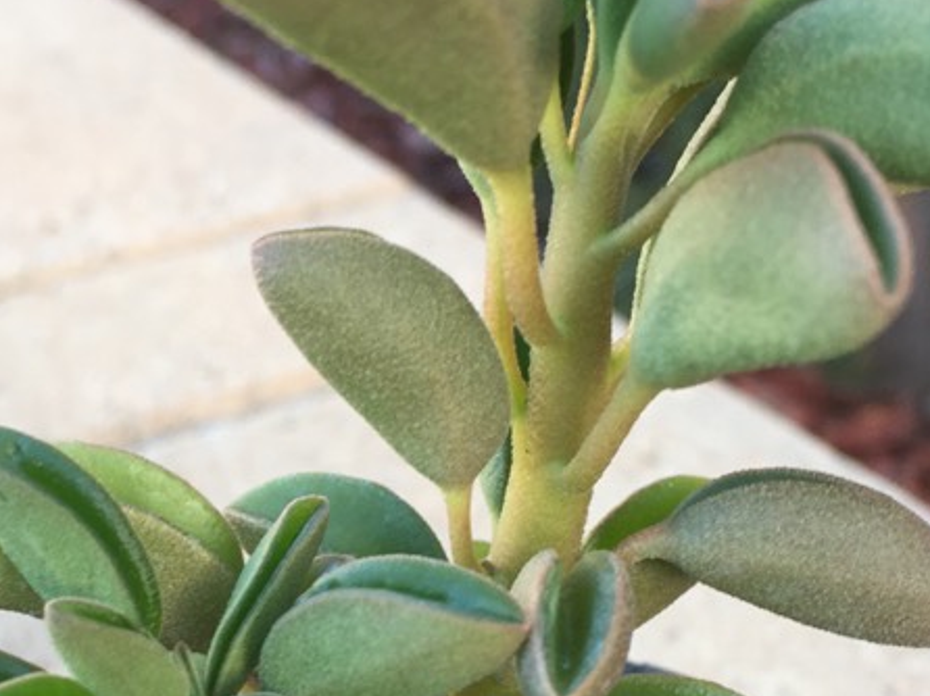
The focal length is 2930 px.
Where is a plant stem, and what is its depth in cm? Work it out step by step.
Location: (566, 361)
Opposite edges: (511, 578), (607, 123)
Size in the image = √((607 − 511)² + (578 − 123)²) = 465 px
Actual size ≈ 3.8 cm
Distance from the camera = focal length × actual size / size in the image = 2930 × 3.8 / 465 = 23.9 cm
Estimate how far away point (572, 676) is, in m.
0.219
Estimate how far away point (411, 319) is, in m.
0.230
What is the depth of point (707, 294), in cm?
20.7
